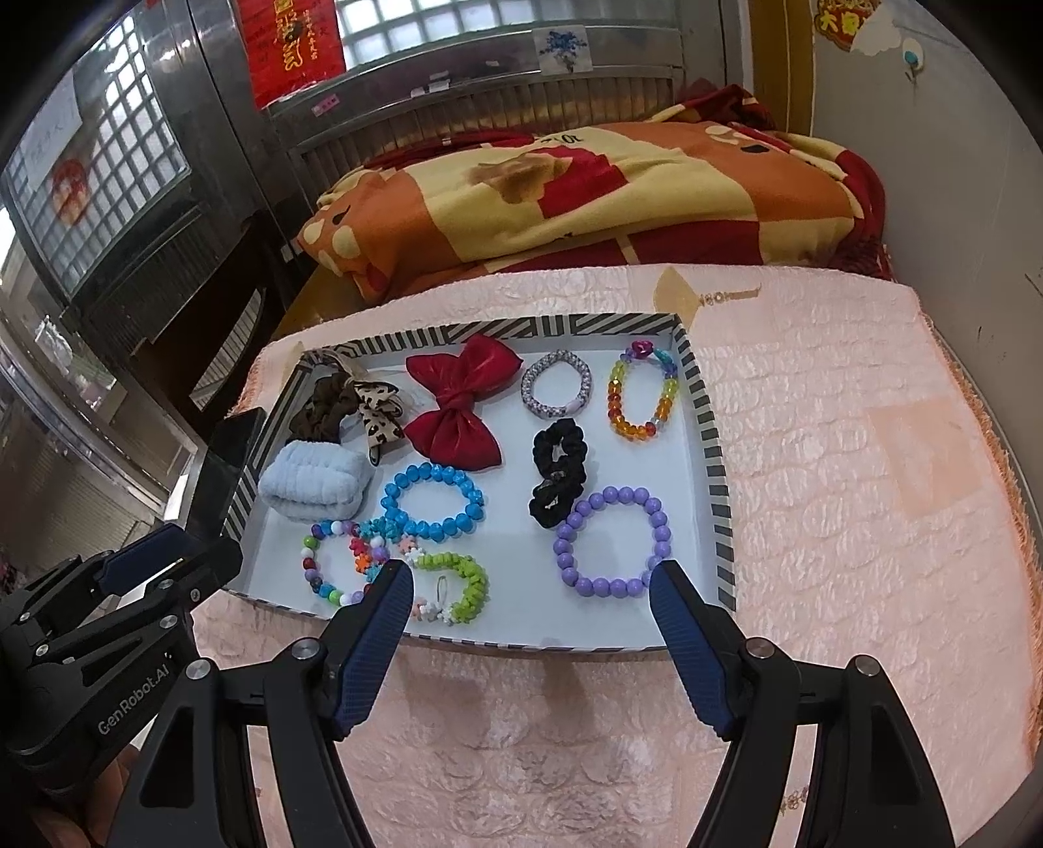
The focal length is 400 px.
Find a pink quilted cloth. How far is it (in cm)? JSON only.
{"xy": [523, 740], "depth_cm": 17.0}
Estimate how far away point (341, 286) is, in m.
0.474
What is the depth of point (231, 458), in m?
0.307
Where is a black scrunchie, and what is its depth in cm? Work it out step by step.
Pixel: (562, 475)
Endpoints: (555, 525), (562, 419)
Size in the image = sqrt((562 - 555)^2 + (525 - 419)^2) = 106 px
True size ≈ 6.5 cm
Distance = focal length * true size / size in the image = 400 * 6.5 / 106 = 24.5 cm
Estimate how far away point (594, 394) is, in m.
0.279
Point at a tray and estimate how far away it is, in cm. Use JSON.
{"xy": [530, 610], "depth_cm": 20.8}
